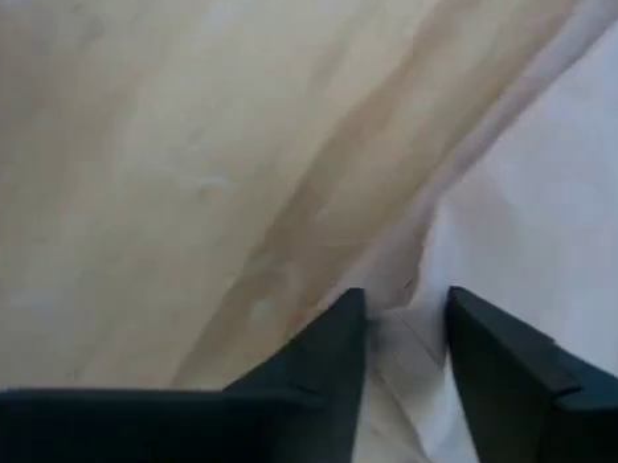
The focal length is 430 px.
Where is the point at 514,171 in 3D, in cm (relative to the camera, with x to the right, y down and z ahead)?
(5.9, -1.8, 11.8)

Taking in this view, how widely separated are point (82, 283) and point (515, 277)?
115mm

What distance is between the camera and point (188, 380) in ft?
0.375

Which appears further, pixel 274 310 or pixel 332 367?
pixel 274 310

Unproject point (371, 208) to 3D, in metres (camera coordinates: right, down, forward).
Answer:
(0.017, -0.006, 0.116)

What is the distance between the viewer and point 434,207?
11.7 cm

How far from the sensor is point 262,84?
0.112 metres

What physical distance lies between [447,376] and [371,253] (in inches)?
1.52

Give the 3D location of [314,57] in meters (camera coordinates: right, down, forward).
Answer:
(0.002, -0.045, 0.112)

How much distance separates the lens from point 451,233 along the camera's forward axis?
0.115m

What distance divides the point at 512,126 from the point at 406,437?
0.305ft

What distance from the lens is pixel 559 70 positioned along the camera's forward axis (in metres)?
0.118

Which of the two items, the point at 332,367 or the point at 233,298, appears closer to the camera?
the point at 332,367

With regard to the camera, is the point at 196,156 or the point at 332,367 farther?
the point at 196,156

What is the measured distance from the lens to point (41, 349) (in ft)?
0.364

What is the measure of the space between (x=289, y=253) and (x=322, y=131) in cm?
3.3

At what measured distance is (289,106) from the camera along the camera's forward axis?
0.112m

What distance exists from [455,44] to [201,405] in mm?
114

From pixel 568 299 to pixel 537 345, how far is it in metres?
0.067

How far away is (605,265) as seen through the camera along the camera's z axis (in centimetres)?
12.3

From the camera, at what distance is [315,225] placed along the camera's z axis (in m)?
0.115
